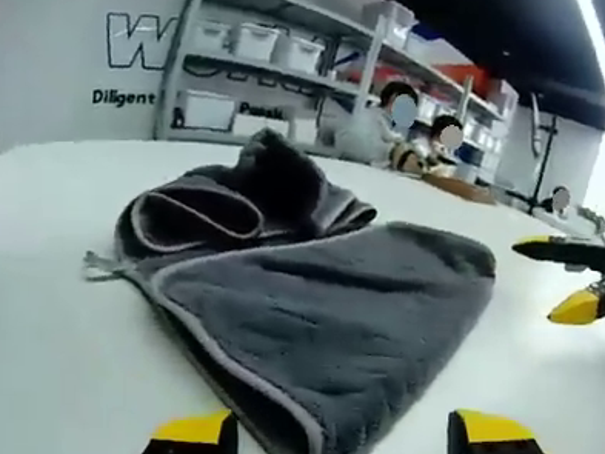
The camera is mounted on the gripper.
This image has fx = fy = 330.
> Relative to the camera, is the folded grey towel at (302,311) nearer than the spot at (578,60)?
Yep.
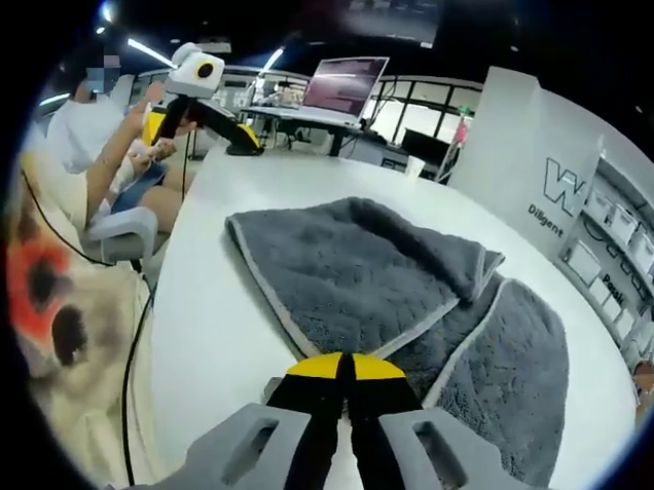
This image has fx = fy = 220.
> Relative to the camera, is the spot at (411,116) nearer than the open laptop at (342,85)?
Nope.
